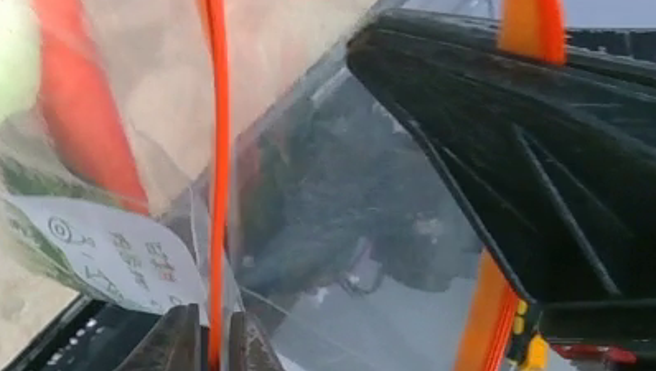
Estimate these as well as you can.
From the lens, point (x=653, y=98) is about 14cm away.
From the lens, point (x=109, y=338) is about 39cm away.
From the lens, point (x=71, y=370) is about 37cm away.
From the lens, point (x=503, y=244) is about 18cm away.
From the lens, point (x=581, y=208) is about 16cm away.
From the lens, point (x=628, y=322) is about 16cm away.
